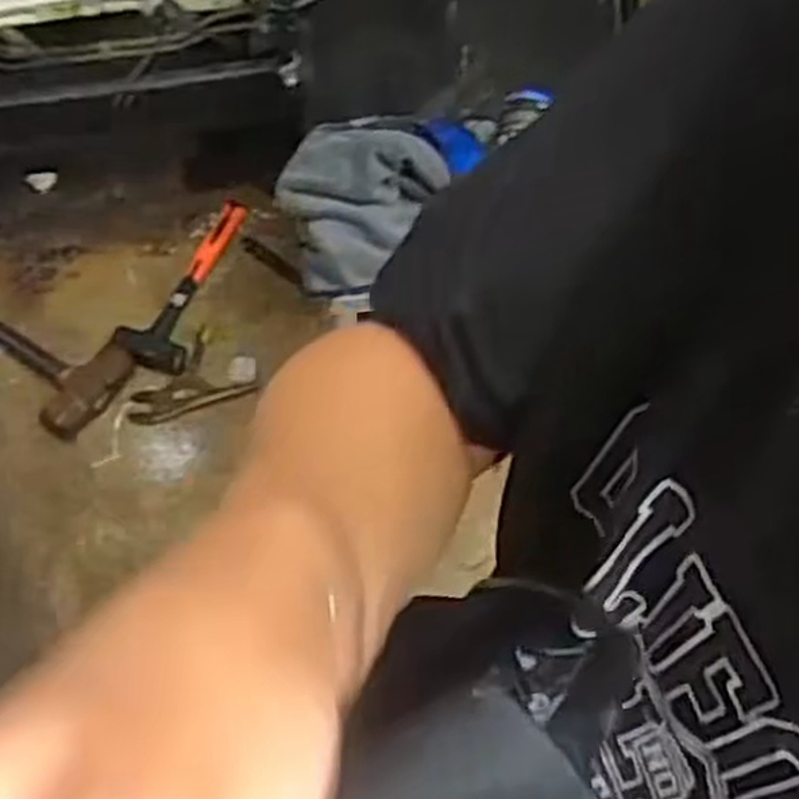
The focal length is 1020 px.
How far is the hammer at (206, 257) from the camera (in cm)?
171.6
